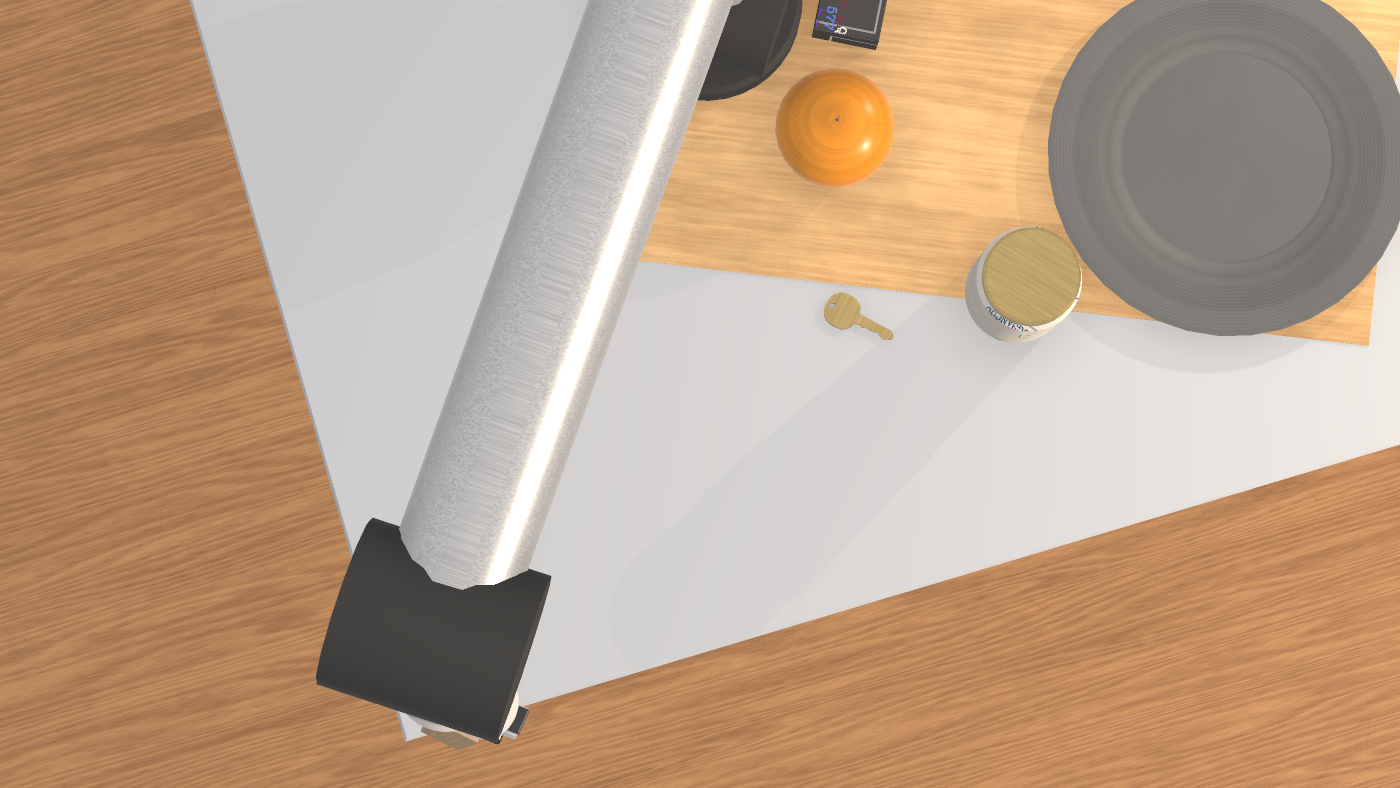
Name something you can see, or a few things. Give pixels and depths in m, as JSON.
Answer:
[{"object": "key", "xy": [851, 315], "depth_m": 2.427}]

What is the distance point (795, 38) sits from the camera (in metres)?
2.443

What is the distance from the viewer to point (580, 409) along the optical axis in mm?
2015

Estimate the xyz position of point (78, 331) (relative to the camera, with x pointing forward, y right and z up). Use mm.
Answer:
(3194, -570, 57)

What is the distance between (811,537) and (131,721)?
97.6 centimetres

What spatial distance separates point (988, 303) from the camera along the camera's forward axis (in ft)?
7.652

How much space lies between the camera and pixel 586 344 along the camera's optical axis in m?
1.997

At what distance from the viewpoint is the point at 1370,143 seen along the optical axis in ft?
7.976

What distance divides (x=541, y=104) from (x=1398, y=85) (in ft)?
1.974

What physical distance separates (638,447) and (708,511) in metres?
0.066

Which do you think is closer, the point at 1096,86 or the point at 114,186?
the point at 1096,86

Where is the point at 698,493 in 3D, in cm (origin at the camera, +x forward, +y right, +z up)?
(242.0, -0.1, -6.9)

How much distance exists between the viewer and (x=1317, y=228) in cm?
243.1

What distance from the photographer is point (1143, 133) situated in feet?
7.996

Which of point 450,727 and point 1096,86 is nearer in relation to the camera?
point 450,727

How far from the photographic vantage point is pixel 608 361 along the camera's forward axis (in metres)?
2.426

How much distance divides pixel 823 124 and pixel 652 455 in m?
0.261
